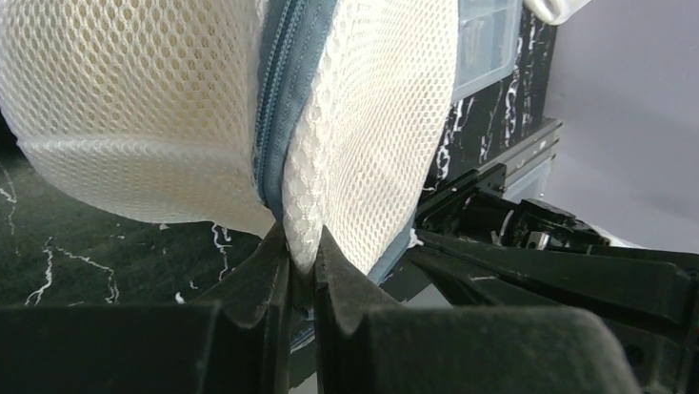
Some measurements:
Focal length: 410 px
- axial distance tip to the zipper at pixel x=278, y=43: 10 millimetres
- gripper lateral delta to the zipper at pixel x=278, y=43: Left: 5 millimetres
